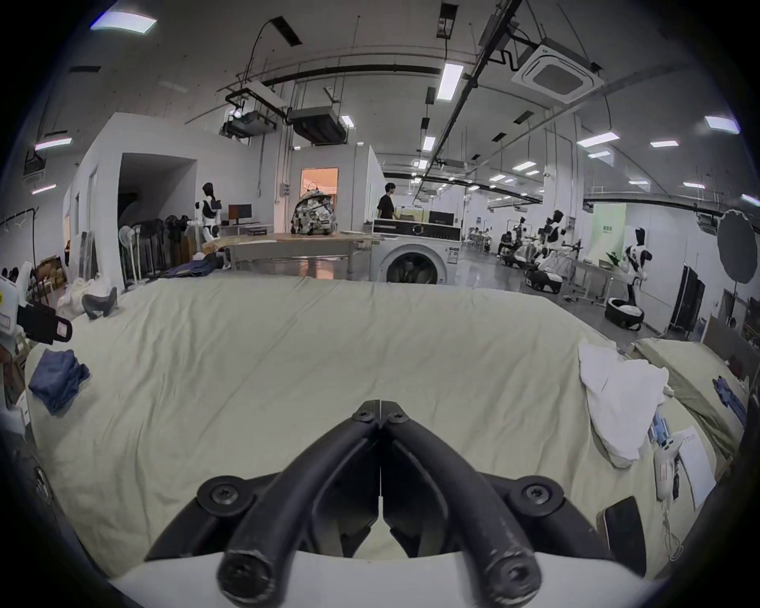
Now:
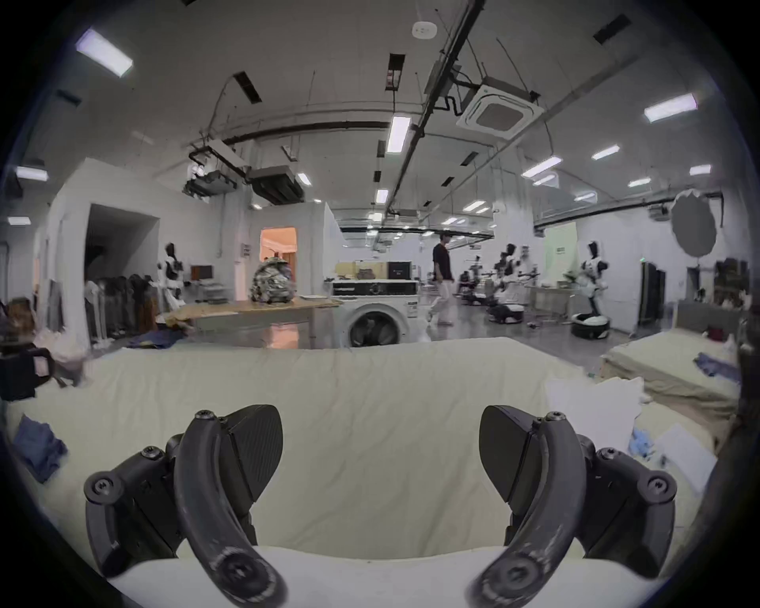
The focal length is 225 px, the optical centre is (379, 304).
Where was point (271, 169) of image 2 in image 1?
[313, 109]
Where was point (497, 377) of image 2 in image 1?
[532, 329]
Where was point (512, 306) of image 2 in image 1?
[551, 275]
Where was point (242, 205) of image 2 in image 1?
[282, 145]
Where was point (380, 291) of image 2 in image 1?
[423, 233]
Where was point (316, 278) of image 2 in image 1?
[356, 219]
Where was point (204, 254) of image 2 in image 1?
[242, 194]
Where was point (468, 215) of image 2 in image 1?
[517, 175]
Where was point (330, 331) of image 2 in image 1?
[368, 269]
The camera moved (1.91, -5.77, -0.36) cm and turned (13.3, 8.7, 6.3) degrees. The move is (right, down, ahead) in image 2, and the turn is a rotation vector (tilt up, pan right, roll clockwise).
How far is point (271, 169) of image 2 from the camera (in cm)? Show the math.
Match in image 1: (313, 109)
Lens distortion: too large to triangulate
Depth: about 437.1 cm
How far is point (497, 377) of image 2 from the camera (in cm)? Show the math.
Match in image 1: (532, 329)
Lens distortion: too large to triangulate
Depth: about 62.6 cm
